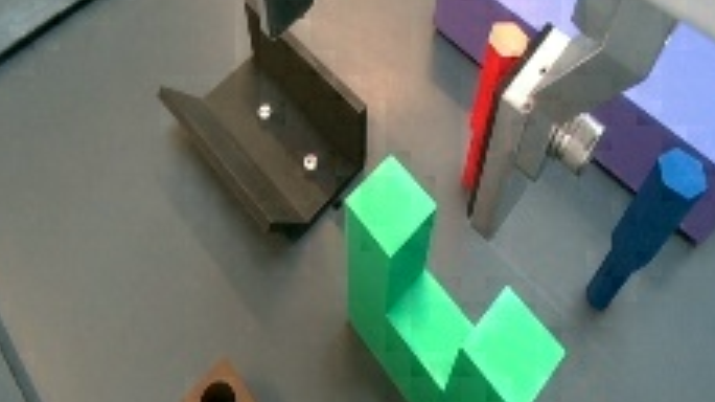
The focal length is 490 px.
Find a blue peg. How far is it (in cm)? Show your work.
Pixel: (631, 224)
Edges: (596, 310), (691, 159)
Apparent span = sqrt((691 - 596)**2 + (310 - 159)**2) = 178 px
Actual span ~ 9.9 cm
Depth = focal length * actual span / apparent span = 490 * 9.9 / 178 = 27.3 cm
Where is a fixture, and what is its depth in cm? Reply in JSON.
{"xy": [277, 130], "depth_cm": 36.5}
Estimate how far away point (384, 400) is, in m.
0.287
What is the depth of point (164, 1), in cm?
43.5
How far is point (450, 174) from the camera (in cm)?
35.5
